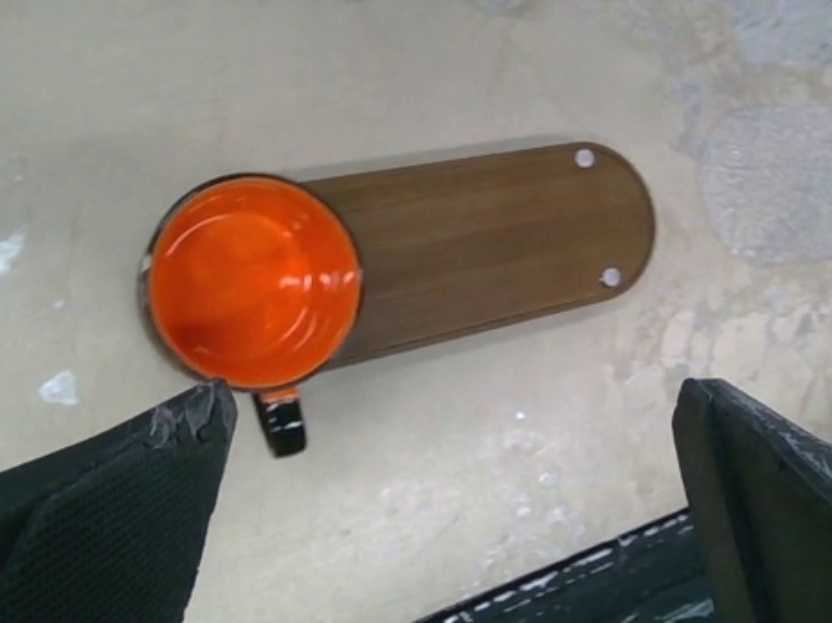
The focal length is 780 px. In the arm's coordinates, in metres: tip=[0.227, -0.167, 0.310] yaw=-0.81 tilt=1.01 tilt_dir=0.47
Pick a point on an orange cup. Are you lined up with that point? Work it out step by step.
Orange cup: pixel (253, 265)
Spot straight below the gripper: (291, 373)
Offset right in the picture: about -0.008 m
Offset up in the picture: about 0.052 m
Picture right, in the arm's axes = (cos(yaw), sin(yaw)) = (cos(-0.81), sin(-0.81)) = (0.689, -0.724)
Picture up, in the arm's axes = (-sin(yaw), cos(yaw)) = (0.724, 0.689)
Move = offset right * picture right + offset up * picture up = -0.008 * (0.689, -0.724) + 0.052 * (0.724, 0.689) = (0.032, 0.042) m
Goal = tip + move = (0.227, -0.167) + (0.032, 0.042) = (0.259, -0.125) m
Distance to move = sqrt(0.032^2 + 0.042^2) = 0.053 m
Lined up (within 0.02 m)? 0.053 >= 0.02, so no
